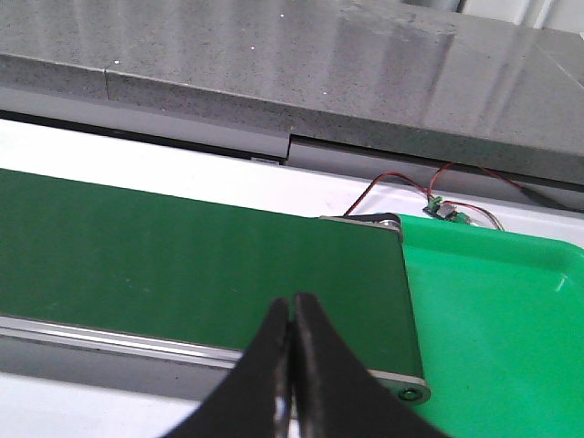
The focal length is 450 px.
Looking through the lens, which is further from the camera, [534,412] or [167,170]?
[167,170]

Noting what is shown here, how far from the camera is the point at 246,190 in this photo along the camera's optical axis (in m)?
0.540

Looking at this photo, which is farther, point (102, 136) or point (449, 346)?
point (102, 136)

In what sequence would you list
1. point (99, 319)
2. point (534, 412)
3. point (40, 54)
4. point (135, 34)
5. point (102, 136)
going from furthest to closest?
point (135, 34) → point (102, 136) → point (40, 54) → point (534, 412) → point (99, 319)

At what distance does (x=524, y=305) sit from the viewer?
0.452 m

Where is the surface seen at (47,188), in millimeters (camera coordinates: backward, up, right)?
(-392, 17, -209)

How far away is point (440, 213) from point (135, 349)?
387mm

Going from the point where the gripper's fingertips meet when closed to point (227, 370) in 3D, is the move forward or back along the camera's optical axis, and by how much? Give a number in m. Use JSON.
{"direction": "forward", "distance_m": 0.188}

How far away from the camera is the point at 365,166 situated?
58.7 cm

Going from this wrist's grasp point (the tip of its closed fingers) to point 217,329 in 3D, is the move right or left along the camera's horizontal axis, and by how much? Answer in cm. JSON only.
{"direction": "left", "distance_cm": 5.2}

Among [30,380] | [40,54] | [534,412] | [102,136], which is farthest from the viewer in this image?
[102,136]

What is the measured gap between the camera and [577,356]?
1.348ft

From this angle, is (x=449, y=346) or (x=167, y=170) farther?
(x=167, y=170)

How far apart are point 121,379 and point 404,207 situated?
37.1cm

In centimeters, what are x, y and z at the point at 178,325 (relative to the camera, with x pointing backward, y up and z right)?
(-30.4, -7.9, -7.5)

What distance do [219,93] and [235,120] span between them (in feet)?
0.126

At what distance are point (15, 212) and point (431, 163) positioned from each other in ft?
1.505

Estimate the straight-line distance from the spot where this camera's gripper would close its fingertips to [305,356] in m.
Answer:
0.033

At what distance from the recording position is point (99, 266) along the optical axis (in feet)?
1.093

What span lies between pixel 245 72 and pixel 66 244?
0.329 m

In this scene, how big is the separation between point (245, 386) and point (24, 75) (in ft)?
1.918

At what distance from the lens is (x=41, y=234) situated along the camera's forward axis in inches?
13.74

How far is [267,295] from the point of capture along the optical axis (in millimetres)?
335

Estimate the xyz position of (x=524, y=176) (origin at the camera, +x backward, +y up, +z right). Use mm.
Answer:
(-582, 41, 302)

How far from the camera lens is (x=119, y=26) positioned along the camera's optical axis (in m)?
0.642

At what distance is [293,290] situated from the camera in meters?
0.342

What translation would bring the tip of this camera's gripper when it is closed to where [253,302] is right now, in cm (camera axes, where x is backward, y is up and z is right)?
(-21.1, -3.7, -2.9)
